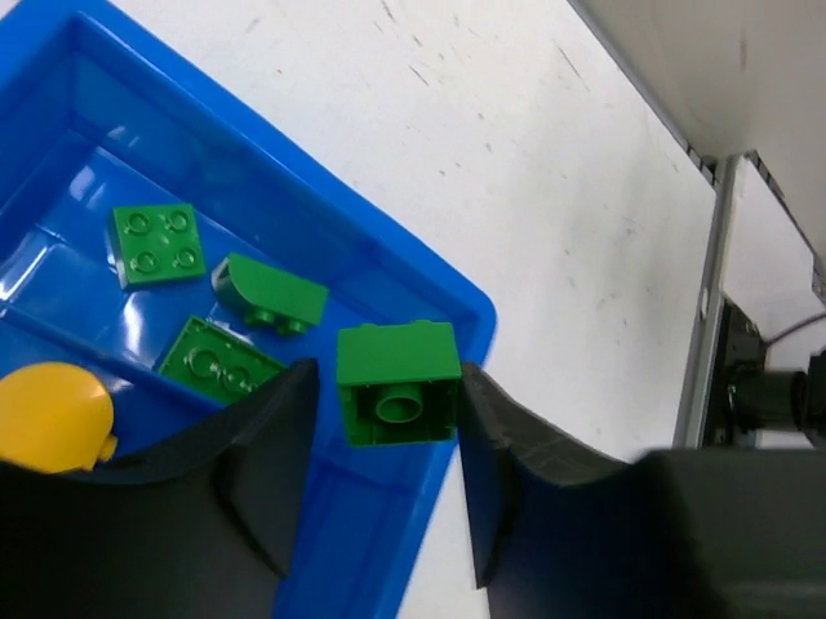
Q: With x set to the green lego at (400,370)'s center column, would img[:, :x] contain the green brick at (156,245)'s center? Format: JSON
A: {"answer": "yes"}
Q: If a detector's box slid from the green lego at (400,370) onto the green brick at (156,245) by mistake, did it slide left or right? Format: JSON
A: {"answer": "left"}
